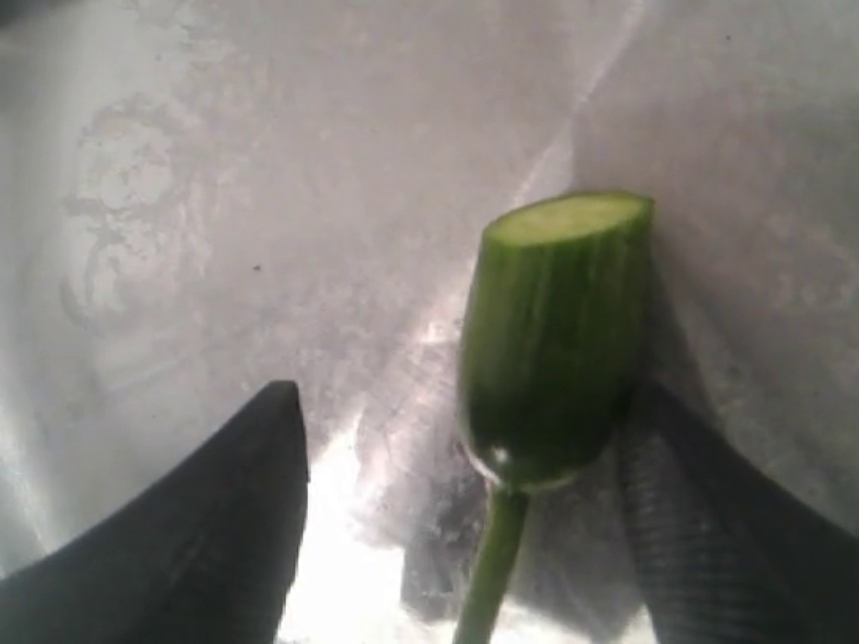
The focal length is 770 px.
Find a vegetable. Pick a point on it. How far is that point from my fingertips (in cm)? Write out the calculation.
Where the fingertips would meet: pixel (465, 437), depth ~ 12.0 cm
Vegetable: pixel (556, 302), depth ~ 10.6 cm
Ahead = object depth - fingertip depth = 10.6 - 12.0 = -1.4 cm
Right of the fingertips ~ 1.2 cm
Down from the fingertips ~ -2.2 cm
Total distance = sqrt(ahead**2 + right**2 + down**2) = sqrt((-1.4)**2 + 1.2**2 + (-2.2)**2) = 2.9 cm
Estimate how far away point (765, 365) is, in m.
0.12
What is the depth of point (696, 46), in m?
0.13
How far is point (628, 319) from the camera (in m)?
0.11
